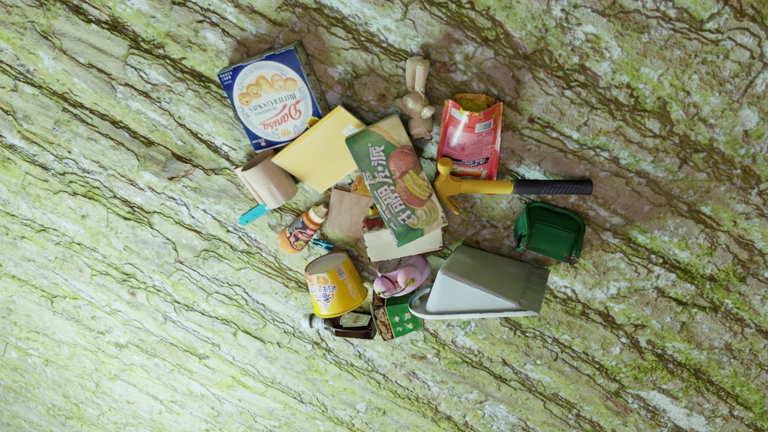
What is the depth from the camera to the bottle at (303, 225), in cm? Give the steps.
Edges: (280, 247), (328, 209)
Physical size across the view ≈ 14.0 cm
Apparent size = √((328 − 280)² + (247 − 209)²) = 61 px
Focal length ≈ 550 px
Distance from the camera = focal length × physical size ÷ apparent size = 550 × 14.0 ÷ 61 = 126.2 cm
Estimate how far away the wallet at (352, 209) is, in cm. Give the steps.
Edges: (350, 189), (338, 234)
Physical size across the view ≈ 10.4 cm
Apparent size = √((350 − 338)² + (234 − 189)²) = 47 px
Distance from the camera = focal length × physical size ÷ apparent size = 550 × 10.4 ÷ 47 = 121.7 cm
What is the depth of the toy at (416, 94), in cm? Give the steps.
Edges: (409, 57), (419, 138)
Physical size across the view ≈ 15.4 cm
Apparent size = √((419 − 409)² + (138 − 57)²) = 82 px
Distance from the camera = focal length × physical size ÷ apparent size = 550 × 15.4 ÷ 82 = 103.3 cm
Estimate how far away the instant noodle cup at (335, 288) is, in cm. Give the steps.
Edges: (323, 255), (345, 313)
Physical size across the view ≈ 14.4 cm
Apparent size = √((345 − 323)² + (313 − 255)²) = 62 px
Distance from the camera = focal length × physical size ÷ apparent size = 550 × 14.4 ÷ 62 = 127.7 cm
